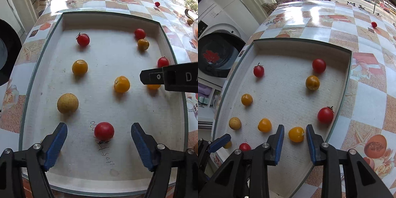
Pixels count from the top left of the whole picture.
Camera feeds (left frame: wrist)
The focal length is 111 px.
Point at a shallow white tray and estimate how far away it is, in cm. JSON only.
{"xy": [60, 31], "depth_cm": 18.8}
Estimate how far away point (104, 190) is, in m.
0.107
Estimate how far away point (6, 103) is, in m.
0.149
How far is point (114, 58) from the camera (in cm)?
17.5
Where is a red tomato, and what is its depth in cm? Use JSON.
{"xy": [104, 131], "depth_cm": 11.8}
